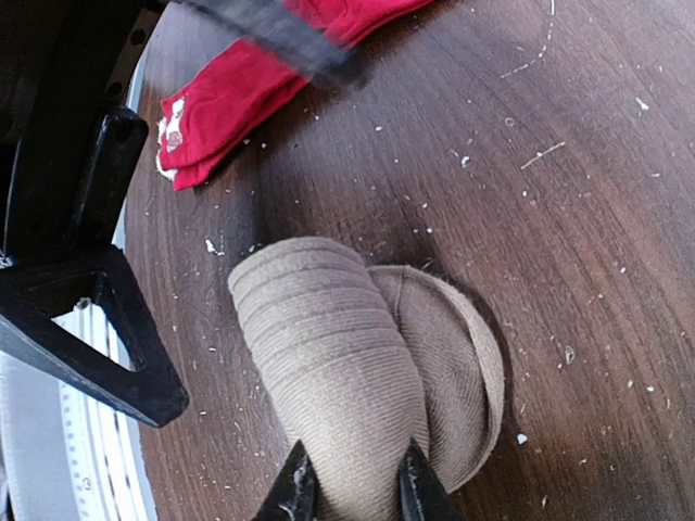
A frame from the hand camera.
Prompt: closer to camera: the spot at [375, 203] or the spot at [614, 483]?
Response: the spot at [614, 483]

Prompt: Camera-to-spot at [275, 313] range?
Response: 8.5 cm

Prompt: Measure the spot at [596, 14] to the spot at [528, 204], straight line.
Response: 9.2 cm

Prompt: what is distance of the spot at [528, 204] to the camera
Response: 10.6 cm

Prompt: What's the range from the camera to the spot at [365, 169]?
Response: 13.9 cm

Prompt: I need the actual distance from the spot at [365, 169] to the spot at [275, 313], not the on-screen one.
Response: 7.5 cm

Prompt: How far is the spot at [596, 14] from where the picture was taken?
Response: 10.3 cm

